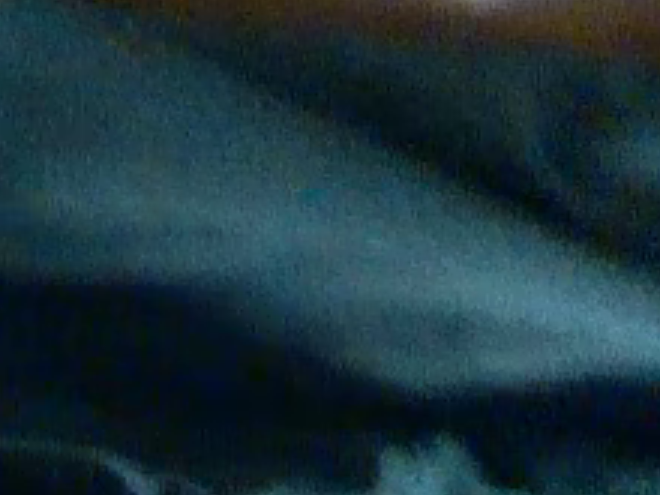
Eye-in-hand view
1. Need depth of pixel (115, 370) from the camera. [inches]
5.9 in
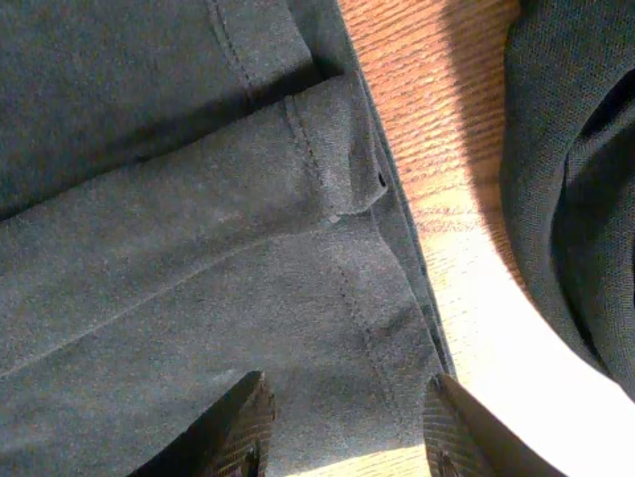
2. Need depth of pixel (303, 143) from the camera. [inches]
5.0 in
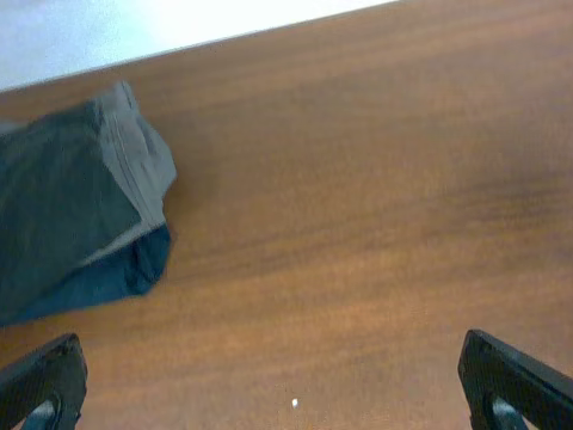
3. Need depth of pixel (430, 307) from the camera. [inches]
14.5 in
